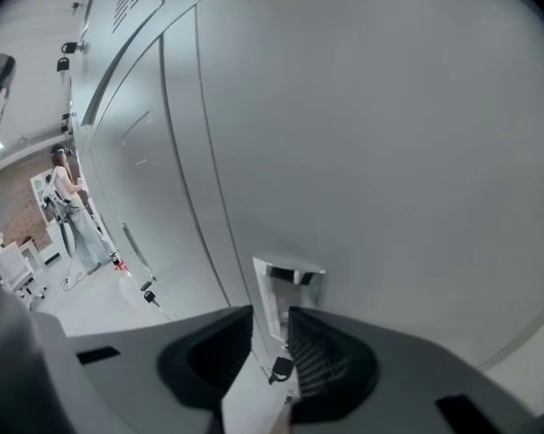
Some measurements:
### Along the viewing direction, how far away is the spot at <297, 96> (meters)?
0.049

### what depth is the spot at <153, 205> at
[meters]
0.122

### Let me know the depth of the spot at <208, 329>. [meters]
0.061

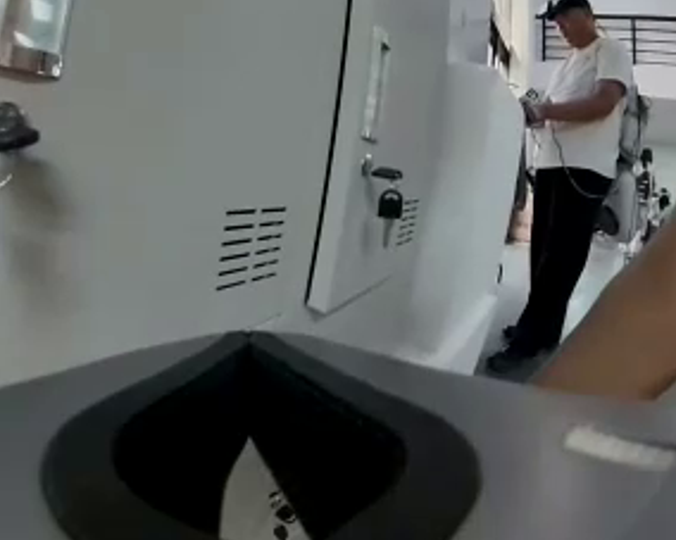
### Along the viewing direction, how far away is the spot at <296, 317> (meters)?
0.349

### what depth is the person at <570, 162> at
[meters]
1.493

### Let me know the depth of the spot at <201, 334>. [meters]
0.248

